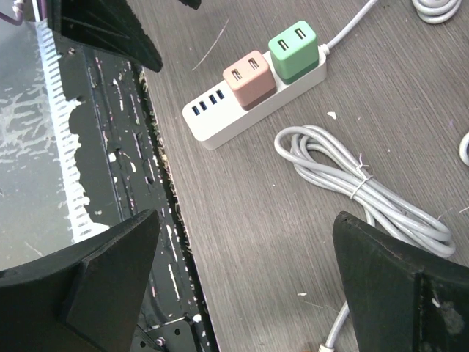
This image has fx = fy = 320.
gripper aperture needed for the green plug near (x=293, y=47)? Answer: Around 43 millimeters across.
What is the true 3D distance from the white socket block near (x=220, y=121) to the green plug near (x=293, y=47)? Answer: 103 millimeters
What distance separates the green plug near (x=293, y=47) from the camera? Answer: About 277 millimeters from the camera.
